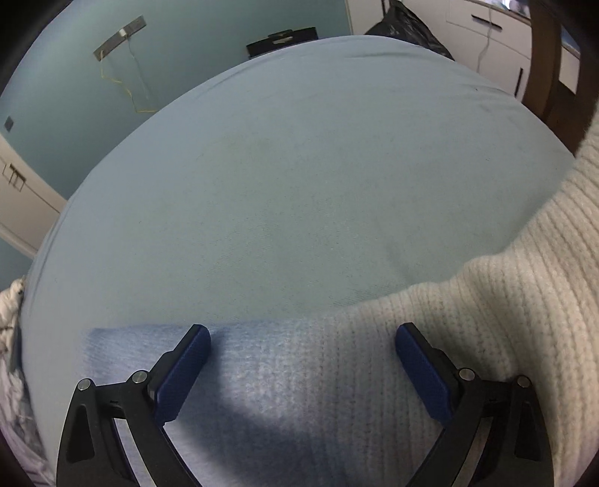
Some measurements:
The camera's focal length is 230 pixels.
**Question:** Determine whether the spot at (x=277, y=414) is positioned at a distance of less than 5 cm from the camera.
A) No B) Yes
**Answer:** A)

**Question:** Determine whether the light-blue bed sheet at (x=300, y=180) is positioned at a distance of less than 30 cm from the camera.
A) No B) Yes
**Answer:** B)

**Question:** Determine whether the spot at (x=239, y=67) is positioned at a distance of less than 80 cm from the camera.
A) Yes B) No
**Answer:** A)

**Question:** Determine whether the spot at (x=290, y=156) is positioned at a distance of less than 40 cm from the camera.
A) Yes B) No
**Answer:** A)

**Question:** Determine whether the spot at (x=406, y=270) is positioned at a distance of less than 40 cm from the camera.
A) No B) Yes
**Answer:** B)

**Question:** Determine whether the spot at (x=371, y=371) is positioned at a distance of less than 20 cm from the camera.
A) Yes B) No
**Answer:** A)

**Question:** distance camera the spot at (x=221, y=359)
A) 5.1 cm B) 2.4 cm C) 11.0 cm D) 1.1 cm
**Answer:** C)

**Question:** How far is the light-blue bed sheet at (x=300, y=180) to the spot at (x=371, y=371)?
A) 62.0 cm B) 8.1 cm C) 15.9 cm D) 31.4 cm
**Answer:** C)

